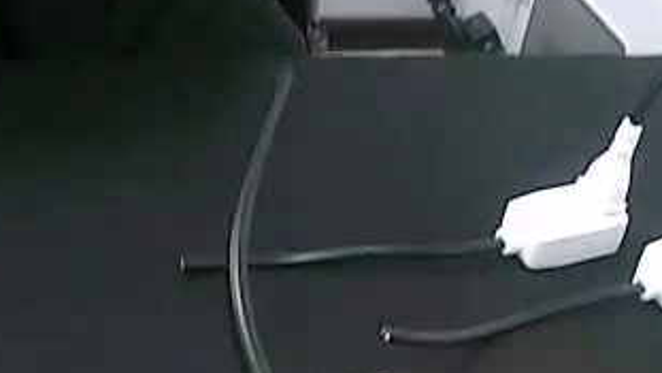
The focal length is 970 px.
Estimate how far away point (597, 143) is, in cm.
47.9
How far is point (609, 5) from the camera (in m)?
1.137
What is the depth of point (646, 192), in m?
0.456
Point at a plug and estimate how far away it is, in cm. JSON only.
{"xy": [569, 224], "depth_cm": 40.2}
